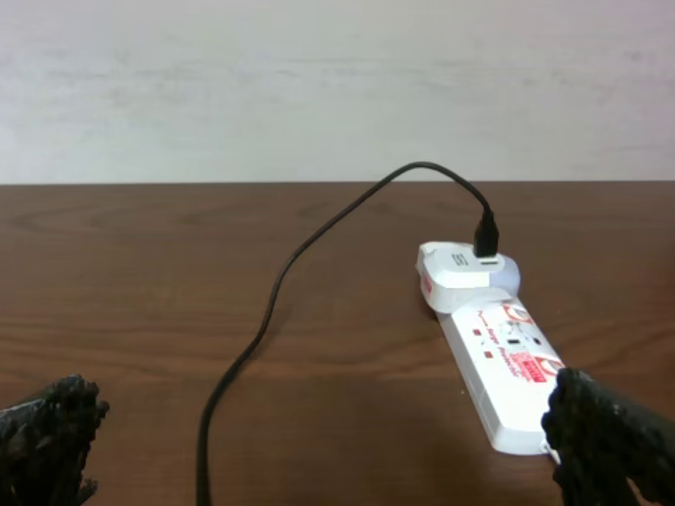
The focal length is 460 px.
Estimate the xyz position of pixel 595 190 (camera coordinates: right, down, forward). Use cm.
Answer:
(33.8, -8.2, 61.5)

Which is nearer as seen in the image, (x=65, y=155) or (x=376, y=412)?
(x=376, y=412)

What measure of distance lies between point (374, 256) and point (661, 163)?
0.463m

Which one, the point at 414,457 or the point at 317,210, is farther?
the point at 317,210

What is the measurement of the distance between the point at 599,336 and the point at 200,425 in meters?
0.310

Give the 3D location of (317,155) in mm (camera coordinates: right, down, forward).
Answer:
(-27, -128, 597)

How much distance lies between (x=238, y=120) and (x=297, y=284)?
26.3 cm

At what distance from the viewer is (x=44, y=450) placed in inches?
2.85

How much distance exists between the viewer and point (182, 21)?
50.1 cm

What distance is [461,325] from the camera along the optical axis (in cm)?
34.0

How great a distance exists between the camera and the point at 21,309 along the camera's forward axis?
37.3 cm

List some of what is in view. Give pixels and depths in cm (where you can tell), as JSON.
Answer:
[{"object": "socket", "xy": [502, 368], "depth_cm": 30.2}, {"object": "pale wall", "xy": [290, 85], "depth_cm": 54.8}, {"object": "cable", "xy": [273, 304]}]

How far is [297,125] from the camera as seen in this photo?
574mm

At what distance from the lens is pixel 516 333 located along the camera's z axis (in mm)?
328

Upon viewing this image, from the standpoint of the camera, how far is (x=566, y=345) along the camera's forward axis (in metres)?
0.362

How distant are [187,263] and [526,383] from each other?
12.21 inches

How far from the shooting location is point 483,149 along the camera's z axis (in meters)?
0.611

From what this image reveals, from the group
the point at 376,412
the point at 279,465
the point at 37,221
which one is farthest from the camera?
the point at 37,221
